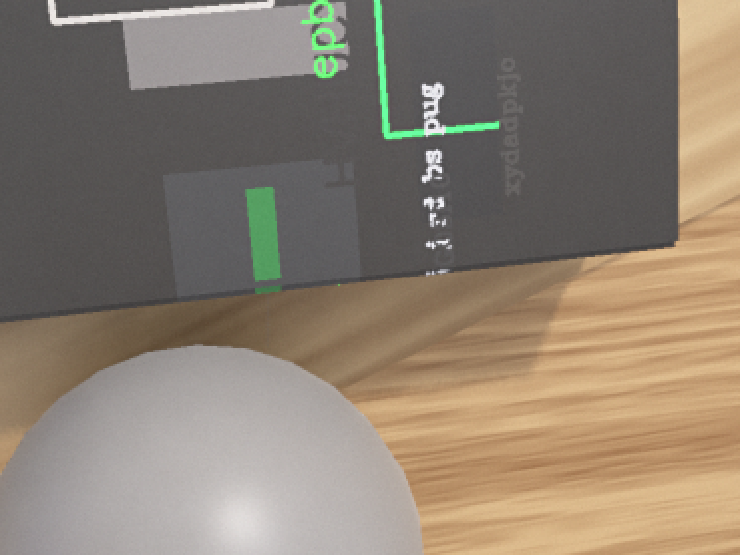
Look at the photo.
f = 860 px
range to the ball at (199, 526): 8.9 centimetres
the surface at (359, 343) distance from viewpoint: 14.8 centimetres
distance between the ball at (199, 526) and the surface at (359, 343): 6.3 centimetres
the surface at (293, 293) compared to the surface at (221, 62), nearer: the surface at (221, 62)
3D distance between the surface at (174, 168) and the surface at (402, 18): 3.6 centimetres
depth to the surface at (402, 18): 11.6 centimetres
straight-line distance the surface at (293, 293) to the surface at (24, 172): 5.1 centimetres
